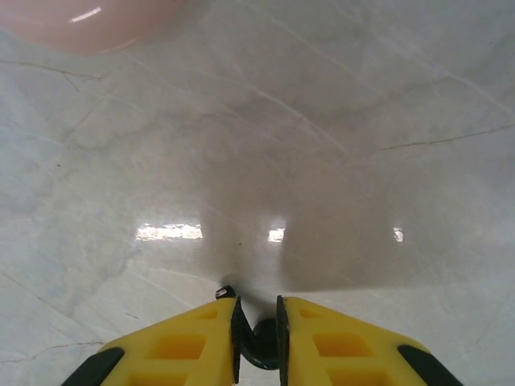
Where should a robot be, right or left of the pink puck at 80,20, to pull it away from the side edge of the picture it's nearest?
Right
A mislabeled point sits on the small black earbud at 262,346 although it was supposed to mark the pink puck at 80,20. Is the mistake an offset to the right or left?
Right
If the robot must leave behind whichever item appears nearer the top of the photo, which of the pink puck at 80,20 or the small black earbud at 262,346 does it take?
The small black earbud
